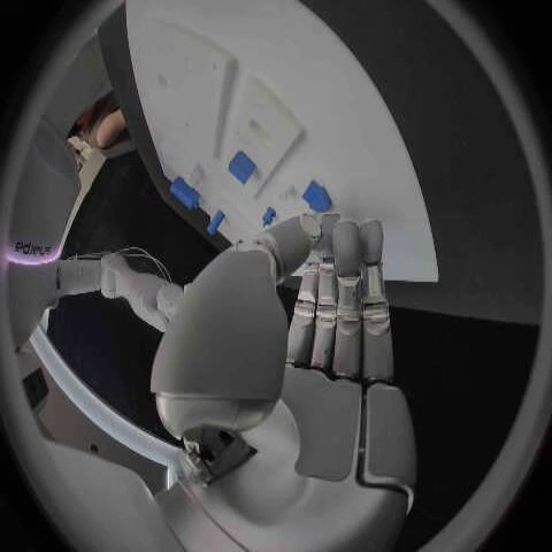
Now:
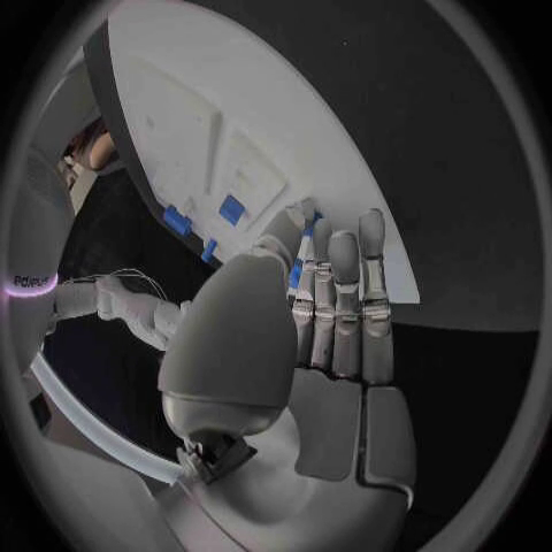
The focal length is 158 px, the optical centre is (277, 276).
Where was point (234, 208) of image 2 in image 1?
[243, 166]
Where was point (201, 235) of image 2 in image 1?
[208, 209]
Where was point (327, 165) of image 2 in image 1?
[347, 112]
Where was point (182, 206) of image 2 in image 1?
[189, 176]
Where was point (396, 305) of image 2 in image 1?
[411, 286]
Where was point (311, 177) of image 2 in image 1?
[329, 126]
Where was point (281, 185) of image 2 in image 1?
[297, 134]
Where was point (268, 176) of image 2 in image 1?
[283, 123]
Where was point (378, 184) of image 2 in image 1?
[401, 137]
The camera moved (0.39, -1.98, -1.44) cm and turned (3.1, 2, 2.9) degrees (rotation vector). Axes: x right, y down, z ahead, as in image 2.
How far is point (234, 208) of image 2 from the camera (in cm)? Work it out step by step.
In image 1: (243, 166)
Lens distortion: too large to triangulate
Depth: about 14.6 cm
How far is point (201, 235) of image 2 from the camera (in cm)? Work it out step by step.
In image 1: (208, 209)
Lens distortion: too large to triangulate
Depth: about 34.0 cm
